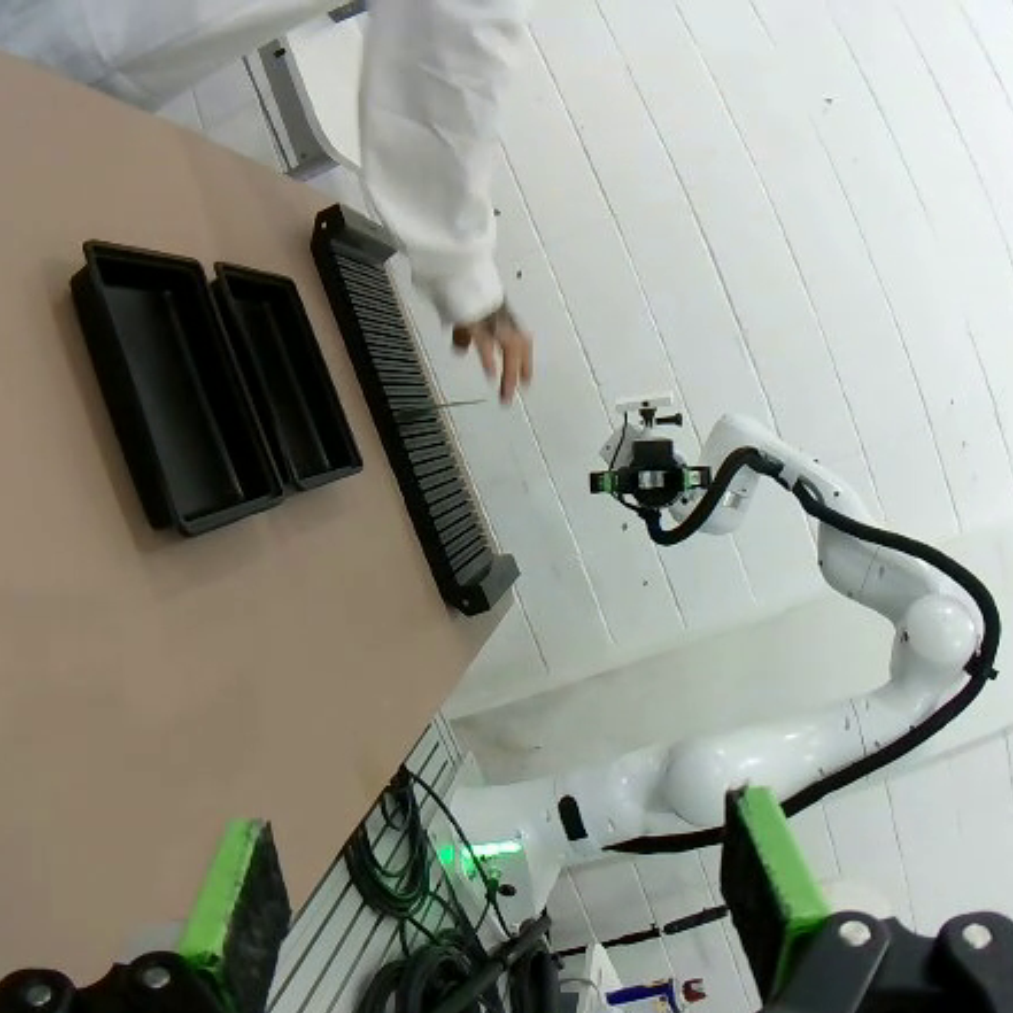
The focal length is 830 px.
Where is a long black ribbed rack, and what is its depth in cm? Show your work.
Position in the image: (474, 573)
Edges: (333, 206), (489, 607)
Apparent span = sqrt((489 - 333)^2 + (607 - 206)^2) = 430 px
Physical span ≈ 47.2 cm
Distance = focal length * physical span / apparent span = 830 * 47.2 / 430 = 91.1 cm
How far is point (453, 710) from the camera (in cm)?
223.0
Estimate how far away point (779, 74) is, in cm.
179.6
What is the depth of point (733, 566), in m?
2.037
